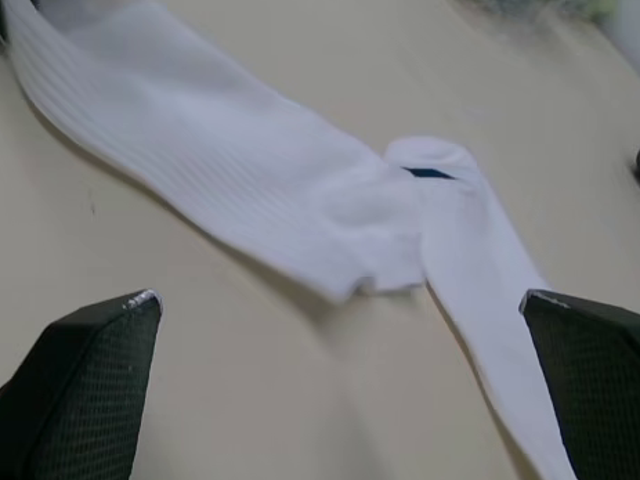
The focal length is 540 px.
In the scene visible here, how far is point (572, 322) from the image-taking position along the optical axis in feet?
0.283

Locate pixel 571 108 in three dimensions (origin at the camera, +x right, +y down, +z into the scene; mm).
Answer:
(210, -110, 459)

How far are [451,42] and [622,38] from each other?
372 mm

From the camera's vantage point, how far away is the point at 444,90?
1.140ft

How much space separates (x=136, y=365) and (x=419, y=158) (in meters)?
0.217

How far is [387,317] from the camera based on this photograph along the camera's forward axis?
0.696ft

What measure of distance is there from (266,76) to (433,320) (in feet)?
0.430

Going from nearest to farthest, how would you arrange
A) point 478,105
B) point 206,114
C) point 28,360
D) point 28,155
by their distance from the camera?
1. point 28,360
2. point 28,155
3. point 206,114
4. point 478,105

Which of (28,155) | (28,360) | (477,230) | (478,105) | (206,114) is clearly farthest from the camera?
(478,105)

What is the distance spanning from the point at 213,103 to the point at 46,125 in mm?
68

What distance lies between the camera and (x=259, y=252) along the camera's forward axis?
0.625 feet

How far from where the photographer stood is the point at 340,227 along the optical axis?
22.0cm

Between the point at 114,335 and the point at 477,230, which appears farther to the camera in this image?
the point at 477,230

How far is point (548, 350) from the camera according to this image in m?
0.095

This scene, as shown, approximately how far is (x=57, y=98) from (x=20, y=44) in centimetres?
2.3

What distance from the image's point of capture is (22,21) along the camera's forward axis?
182 mm

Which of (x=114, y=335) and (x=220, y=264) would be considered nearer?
(x=114, y=335)

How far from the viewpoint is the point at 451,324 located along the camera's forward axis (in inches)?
9.10

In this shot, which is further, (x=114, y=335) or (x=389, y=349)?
(x=389, y=349)

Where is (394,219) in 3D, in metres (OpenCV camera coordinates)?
(0.032, -0.009, 0.239)

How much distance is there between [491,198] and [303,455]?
190 mm

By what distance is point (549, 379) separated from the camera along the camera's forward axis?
0.311 ft

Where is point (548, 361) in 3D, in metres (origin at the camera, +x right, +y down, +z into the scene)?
(0.040, 0.021, 0.095)
